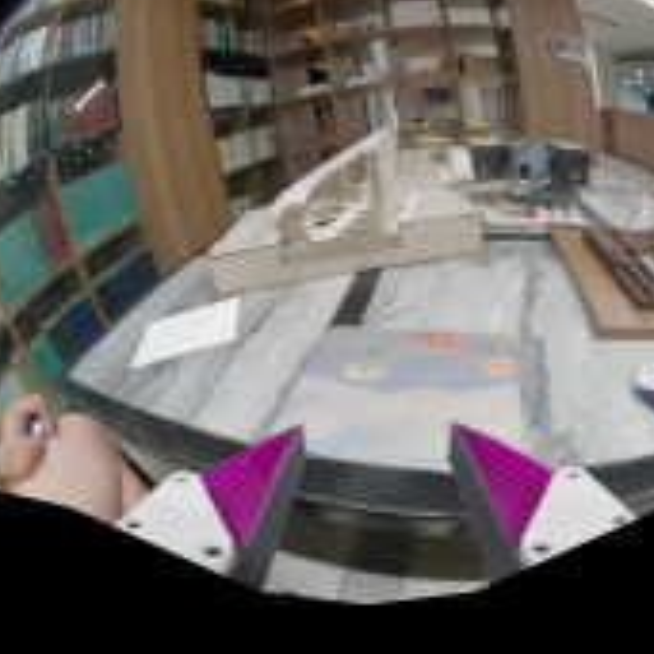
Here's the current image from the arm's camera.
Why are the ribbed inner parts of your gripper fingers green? They aren't green; they're magenta.
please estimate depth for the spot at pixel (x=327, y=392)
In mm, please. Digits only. 383
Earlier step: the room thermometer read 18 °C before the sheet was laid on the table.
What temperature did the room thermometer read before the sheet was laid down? 18 °C
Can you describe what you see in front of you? My two gripper fingers point toward a marble-patterned table holding a pastel picture sheet, a white sheet, a pale architectural-looking model and some brown wooden items, with tall bookshelves behind and a person's hand and bare leg at the left.
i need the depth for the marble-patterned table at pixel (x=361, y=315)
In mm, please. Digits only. 506
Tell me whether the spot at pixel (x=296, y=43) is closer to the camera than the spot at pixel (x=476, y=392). no
